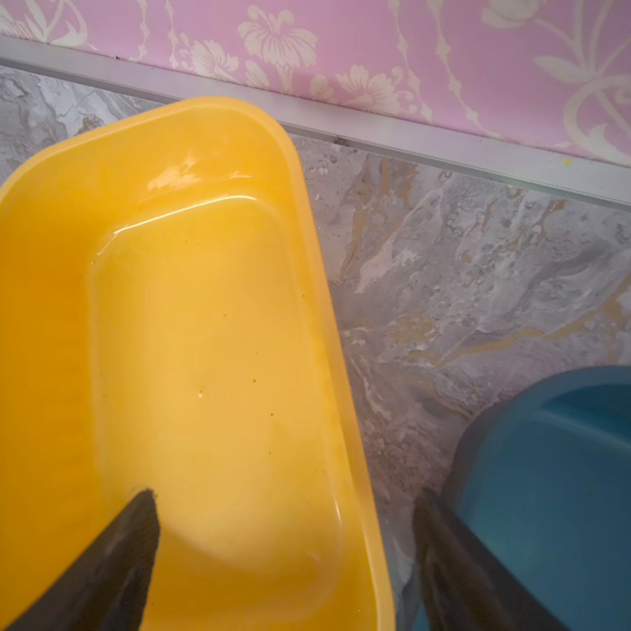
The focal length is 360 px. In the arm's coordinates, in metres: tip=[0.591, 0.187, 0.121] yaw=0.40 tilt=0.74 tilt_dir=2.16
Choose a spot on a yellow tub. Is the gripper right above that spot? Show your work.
Yellow tub: at (158, 369)
Spot straight below the gripper: (309, 459)
Gap right in the picture ≈ -0.088 m
Gap up in the picture ≈ 0.045 m
Picture right, in the arm's axes = (cos(yaw), sin(yaw)) = (cos(0.40), sin(0.40)) = (0.921, 0.389)
Picture up, in the arm's axes = (-sin(yaw), cos(yaw)) = (-0.389, 0.921)
Move = gap right * picture right + gap up * picture up = -0.088 * (0.921, 0.389) + 0.045 * (-0.389, 0.921) = (-0.099, 0.007) m
New position = tip + move = (0.591, 0.187) + (-0.099, 0.007) = (0.492, 0.194) m
Distance to move = sqrt((-0.099)^2 + 0.007^2) = 0.099 m
Lined up (within 0.02 m)? 0.099 >= 0.02, so no
